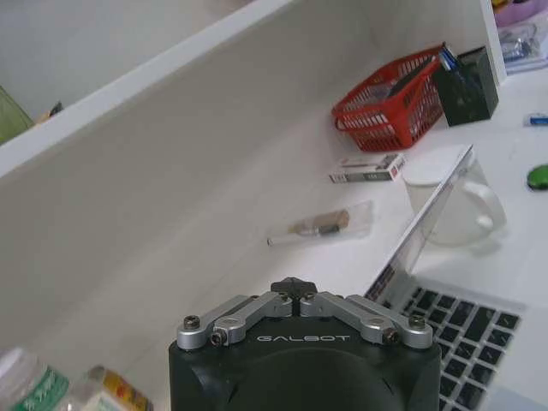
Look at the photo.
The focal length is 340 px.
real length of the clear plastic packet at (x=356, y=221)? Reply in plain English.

7.6 in.

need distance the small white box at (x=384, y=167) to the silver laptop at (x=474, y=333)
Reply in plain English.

Straight line: 14.2 in.

